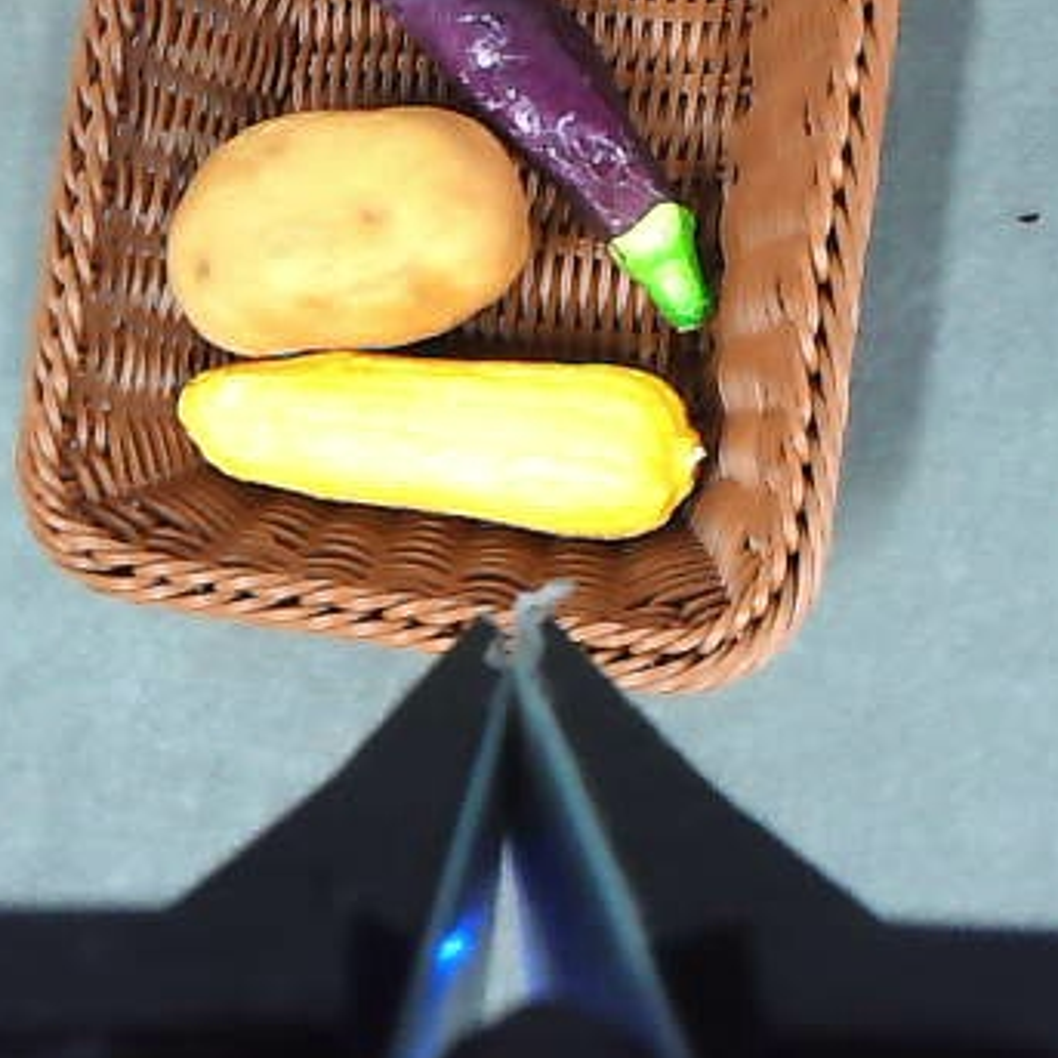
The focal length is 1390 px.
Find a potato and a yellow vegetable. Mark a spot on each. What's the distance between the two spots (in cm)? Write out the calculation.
Potato: pixel (337, 226), depth ≈ 32.2 cm
Yellow vegetable: pixel (544, 445), depth ≈ 32.7 cm
Difference across the image ≈ 7.0 cm
Depth difference = 32.7 − 32.2 = 0.5 cm
Straight-line distance = √(difference across the image² + depth difference²) = √(7.0² + 0.5²) = 7.0 cm
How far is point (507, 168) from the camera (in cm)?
33.6
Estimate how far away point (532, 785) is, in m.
0.111
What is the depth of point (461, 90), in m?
0.348
